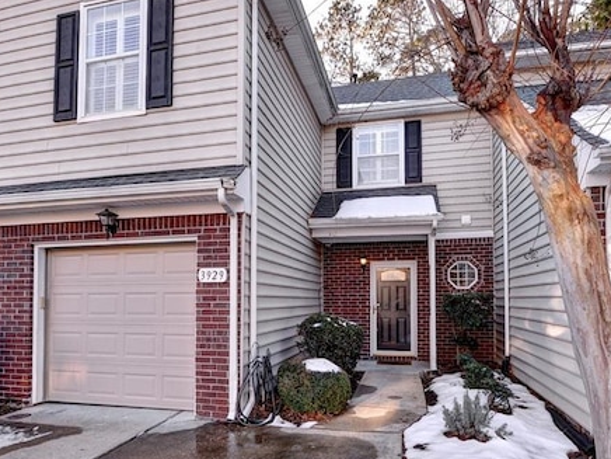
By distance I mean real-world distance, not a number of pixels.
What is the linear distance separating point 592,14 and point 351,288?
21.0 feet

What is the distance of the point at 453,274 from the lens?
8893mm

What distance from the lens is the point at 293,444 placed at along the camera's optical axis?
173 inches

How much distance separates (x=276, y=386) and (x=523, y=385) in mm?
3766

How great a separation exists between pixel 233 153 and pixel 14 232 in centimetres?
330

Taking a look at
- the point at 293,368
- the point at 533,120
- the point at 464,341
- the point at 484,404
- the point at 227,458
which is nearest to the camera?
the point at 533,120

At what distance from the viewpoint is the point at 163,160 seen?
5.66m

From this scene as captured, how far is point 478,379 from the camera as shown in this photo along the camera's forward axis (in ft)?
19.4

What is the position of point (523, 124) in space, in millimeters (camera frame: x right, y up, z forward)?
(993, 476, 2141)

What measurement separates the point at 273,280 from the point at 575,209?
4.72 m

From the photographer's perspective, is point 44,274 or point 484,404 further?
point 44,274

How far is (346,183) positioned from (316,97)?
187 cm

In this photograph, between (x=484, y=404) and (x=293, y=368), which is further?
(x=293, y=368)

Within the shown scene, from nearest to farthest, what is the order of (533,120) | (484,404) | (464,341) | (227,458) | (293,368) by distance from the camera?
(533,120) < (227,458) < (484,404) < (293,368) < (464,341)

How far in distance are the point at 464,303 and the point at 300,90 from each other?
15.6 feet

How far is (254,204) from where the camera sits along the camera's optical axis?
5575 millimetres

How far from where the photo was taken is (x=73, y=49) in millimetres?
6158

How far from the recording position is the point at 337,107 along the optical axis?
9.29m

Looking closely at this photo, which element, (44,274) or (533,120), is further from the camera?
(44,274)

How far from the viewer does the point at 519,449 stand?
3939 millimetres

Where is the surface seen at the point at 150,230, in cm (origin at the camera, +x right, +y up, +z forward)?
(-189, -2, 563)

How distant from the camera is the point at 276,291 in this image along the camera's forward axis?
255 inches

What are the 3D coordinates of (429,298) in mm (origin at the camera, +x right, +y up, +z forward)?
(2386, -1334, 8866)
